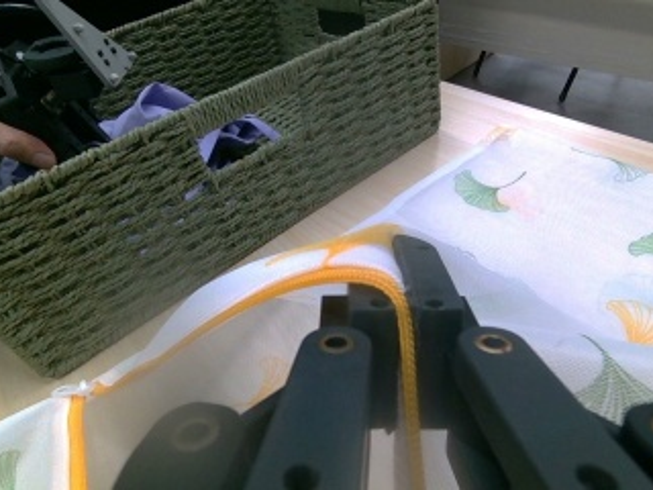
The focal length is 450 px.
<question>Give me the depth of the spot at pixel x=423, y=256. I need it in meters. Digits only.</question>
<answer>0.105</answer>
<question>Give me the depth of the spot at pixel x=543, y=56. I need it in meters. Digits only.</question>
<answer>1.329</answer>
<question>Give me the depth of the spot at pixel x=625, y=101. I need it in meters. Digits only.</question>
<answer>1.566</answer>
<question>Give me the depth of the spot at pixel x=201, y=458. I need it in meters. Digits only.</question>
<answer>0.050</answer>
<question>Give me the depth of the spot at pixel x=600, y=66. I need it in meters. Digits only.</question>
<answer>1.216</answer>
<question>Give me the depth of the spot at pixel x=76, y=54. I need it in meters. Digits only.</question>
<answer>0.320</answer>
